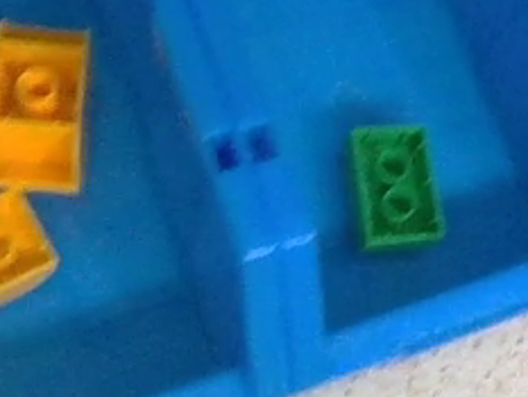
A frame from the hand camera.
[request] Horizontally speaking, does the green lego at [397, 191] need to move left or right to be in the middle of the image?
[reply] left
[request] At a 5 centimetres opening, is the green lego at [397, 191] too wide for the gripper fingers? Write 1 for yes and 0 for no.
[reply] 0
